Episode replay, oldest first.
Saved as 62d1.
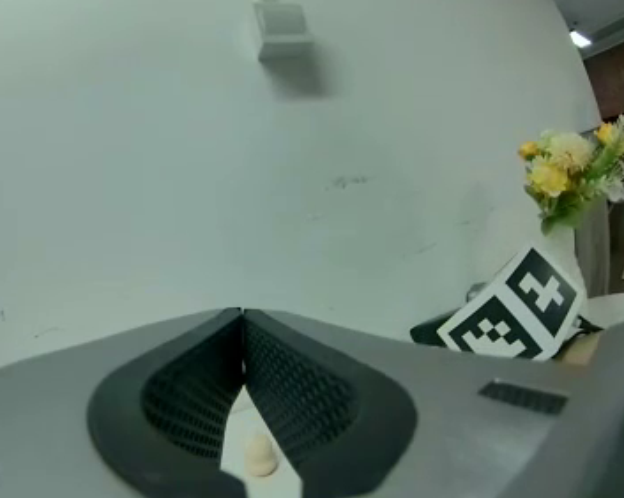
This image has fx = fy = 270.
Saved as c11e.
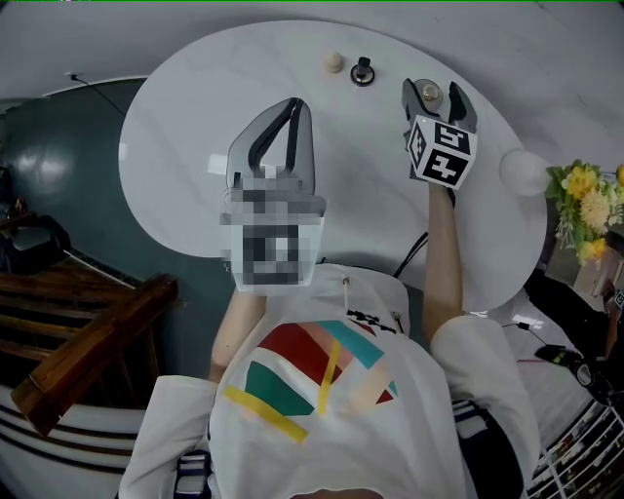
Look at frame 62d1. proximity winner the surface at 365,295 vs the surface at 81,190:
surface at 81,190
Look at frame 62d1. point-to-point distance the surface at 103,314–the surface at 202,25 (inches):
18.6
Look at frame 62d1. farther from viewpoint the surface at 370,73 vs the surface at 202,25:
surface at 370,73
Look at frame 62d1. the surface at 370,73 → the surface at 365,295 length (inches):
15.3
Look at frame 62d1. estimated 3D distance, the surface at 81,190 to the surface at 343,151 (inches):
15.8
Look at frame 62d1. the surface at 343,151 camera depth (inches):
16.4
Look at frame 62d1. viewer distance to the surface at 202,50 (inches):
11.9
